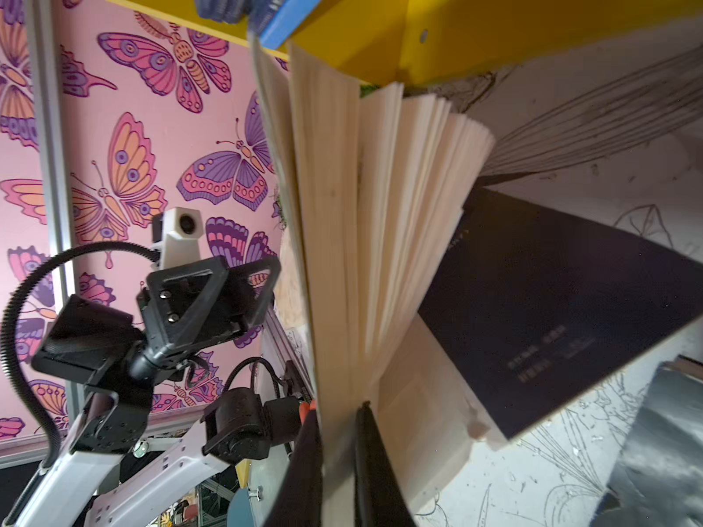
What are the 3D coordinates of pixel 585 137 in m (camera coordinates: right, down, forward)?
(0.129, -0.066, 0.170)

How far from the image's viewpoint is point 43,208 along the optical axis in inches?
19.14

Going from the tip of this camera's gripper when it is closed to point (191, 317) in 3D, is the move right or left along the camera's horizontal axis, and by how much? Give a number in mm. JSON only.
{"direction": "left", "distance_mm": 124}

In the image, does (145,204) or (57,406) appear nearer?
(145,204)

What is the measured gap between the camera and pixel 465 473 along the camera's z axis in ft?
0.775

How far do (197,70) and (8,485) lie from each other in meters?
0.879

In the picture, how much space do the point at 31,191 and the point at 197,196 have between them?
0.847 ft

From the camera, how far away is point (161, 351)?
0.785 ft

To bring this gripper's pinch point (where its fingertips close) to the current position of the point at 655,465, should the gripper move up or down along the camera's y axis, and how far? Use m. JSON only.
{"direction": "down", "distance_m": 0.024}

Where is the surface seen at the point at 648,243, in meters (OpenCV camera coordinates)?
(0.141, -0.009, 0.149)

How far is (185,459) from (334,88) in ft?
1.594

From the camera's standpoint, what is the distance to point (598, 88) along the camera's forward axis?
16.5cm

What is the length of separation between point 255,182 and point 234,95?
0.162 meters

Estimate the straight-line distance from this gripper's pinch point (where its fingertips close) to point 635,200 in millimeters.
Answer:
175

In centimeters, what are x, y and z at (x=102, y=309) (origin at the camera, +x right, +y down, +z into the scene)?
(-24.9, 4.3, 28.3)

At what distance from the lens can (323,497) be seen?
79 mm

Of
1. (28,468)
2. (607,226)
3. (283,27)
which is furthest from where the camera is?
(28,468)

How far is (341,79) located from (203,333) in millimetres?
256

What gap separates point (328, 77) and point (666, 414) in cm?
16.2

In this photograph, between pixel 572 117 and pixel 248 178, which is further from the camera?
pixel 248 178

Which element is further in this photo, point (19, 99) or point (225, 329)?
point (19, 99)

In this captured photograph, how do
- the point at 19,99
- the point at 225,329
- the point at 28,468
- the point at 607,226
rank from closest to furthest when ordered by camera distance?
the point at 607,226
the point at 225,329
the point at 19,99
the point at 28,468

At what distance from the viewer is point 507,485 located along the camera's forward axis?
8.18 inches

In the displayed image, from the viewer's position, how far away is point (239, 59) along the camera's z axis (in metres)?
0.550

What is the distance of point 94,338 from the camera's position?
272mm

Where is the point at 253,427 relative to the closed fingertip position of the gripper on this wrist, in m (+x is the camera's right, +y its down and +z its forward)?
(-0.130, 0.163, 0.311)

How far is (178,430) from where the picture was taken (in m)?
0.723
